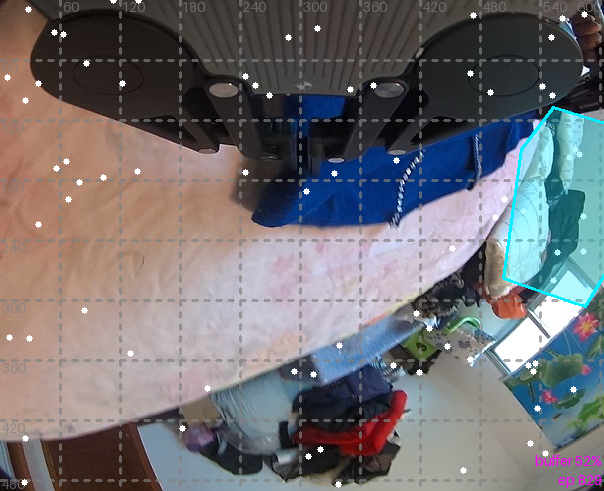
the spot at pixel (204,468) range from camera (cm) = 131.7
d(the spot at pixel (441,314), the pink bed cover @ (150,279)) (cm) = 66.0
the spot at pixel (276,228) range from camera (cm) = 22.1
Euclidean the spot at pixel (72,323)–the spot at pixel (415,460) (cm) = 250.5
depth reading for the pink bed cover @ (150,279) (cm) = 17.9
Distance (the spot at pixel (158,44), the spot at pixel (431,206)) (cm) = 35.3
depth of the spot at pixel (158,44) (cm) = 3.9
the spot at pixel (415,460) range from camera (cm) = 161.2
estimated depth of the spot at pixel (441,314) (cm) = 63.0
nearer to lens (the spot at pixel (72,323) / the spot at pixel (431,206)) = spot at pixel (72,323)
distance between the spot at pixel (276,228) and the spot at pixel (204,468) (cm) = 200.2
